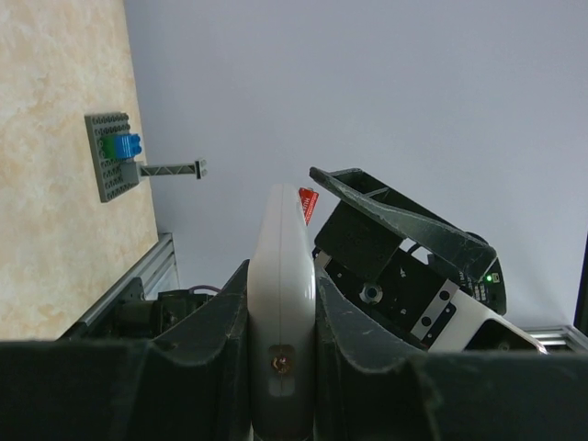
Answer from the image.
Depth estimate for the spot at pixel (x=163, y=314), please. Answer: ~57.3 cm
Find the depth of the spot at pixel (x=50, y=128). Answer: ~47.5 cm
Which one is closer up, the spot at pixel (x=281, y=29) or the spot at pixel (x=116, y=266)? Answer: the spot at pixel (x=116, y=266)
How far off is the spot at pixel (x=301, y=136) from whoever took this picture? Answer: ~83.7 cm
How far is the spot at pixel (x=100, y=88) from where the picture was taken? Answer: ~60.9 cm
